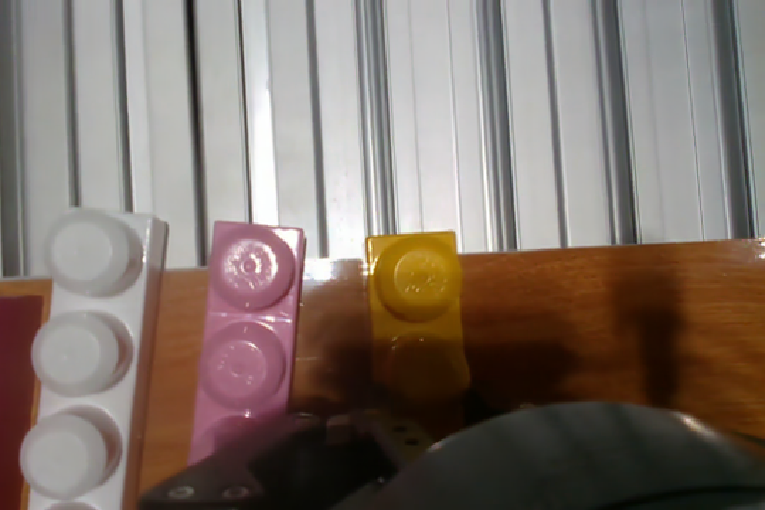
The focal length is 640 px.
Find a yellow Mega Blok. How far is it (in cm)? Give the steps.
Position in the image: (420, 367)
Endpoints: (412, 235), (423, 402)
Apparent size = sqrt((423 - 412)**2 + (402 - 235)**2) = 167 px
Physical size ~ 5.3 cm
Depth = focal length * physical size / apparent size = 640 * 5.3 / 167 = 20.3 cm
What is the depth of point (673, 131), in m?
0.244
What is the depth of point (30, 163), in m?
0.245
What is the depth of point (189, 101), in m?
0.245
